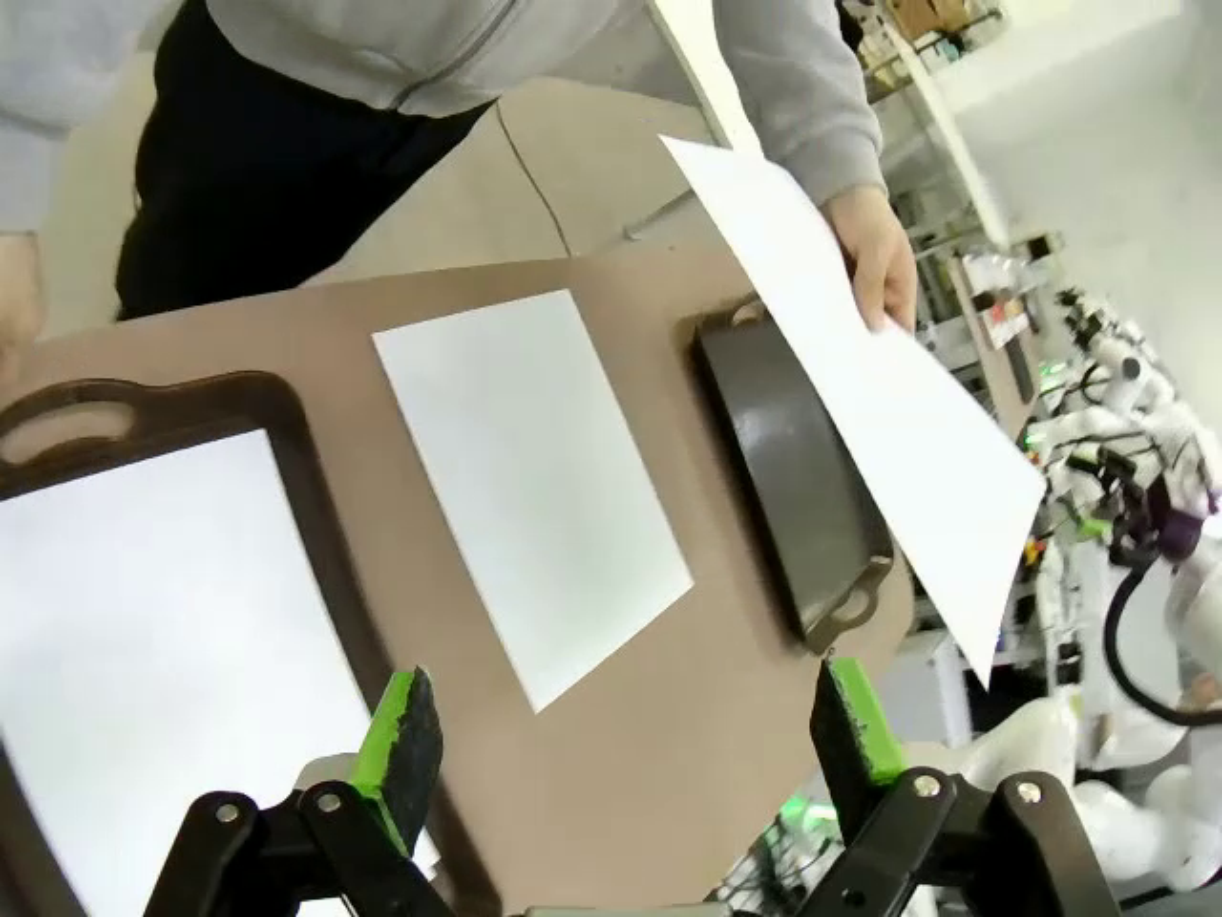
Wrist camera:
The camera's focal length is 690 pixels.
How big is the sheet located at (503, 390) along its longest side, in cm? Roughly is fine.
My estimate is 30 centimetres.
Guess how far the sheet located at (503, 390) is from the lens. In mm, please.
Around 532 millimetres.
